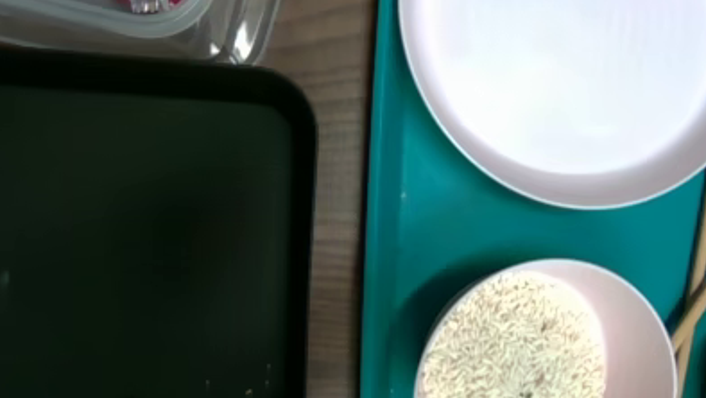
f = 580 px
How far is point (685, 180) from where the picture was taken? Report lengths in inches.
Looks like 10.4 in.
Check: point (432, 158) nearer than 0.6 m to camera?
Yes
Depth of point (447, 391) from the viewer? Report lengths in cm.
Approximately 26.5 cm.
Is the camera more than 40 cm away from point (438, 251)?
No
